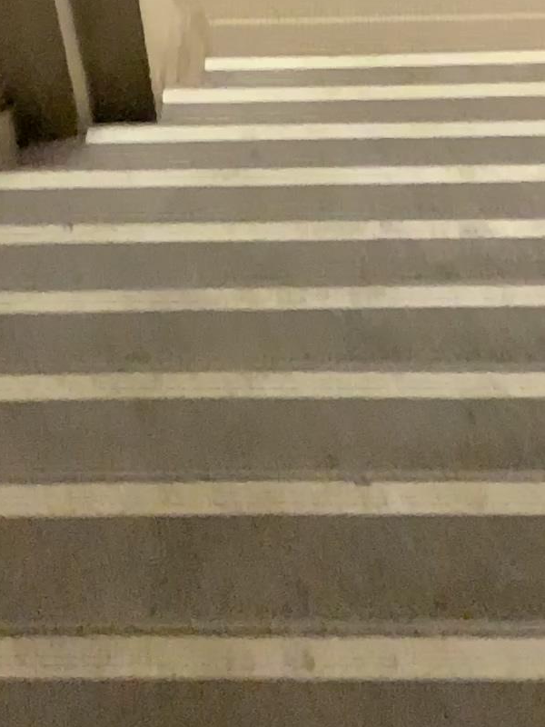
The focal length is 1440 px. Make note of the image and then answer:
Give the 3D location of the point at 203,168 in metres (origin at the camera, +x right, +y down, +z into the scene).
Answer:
(-0.17, -0.47, 3.50)

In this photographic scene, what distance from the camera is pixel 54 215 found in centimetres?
323

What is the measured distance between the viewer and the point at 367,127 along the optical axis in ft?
12.4

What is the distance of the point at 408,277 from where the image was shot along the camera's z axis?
291cm

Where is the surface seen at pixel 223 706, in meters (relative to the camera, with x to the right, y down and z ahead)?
(-0.06, 0.41, 1.80)

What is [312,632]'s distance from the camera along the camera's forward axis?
6.37ft

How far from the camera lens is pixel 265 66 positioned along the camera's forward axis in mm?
4313

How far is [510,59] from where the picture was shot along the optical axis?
432cm

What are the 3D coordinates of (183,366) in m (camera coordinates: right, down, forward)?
(-0.16, 0.00, 2.58)

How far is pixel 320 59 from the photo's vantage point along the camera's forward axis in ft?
14.3

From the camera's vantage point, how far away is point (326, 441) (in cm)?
233

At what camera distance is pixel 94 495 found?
2193 mm
